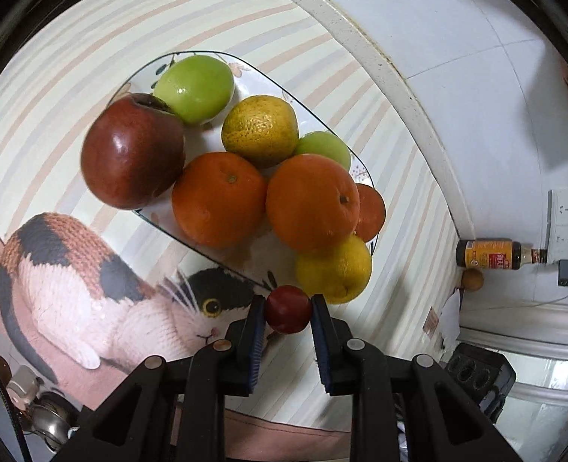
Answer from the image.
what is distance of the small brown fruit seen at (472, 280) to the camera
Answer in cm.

Somewhere near 43.1 cm.

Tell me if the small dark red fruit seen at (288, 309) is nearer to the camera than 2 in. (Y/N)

N

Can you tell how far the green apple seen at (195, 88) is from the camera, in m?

It's about 0.120 m away.

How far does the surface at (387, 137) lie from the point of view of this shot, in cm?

Approximately 30.1 cm.

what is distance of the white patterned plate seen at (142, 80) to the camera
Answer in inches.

It's about 5.0 in away.

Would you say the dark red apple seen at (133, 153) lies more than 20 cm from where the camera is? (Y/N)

N

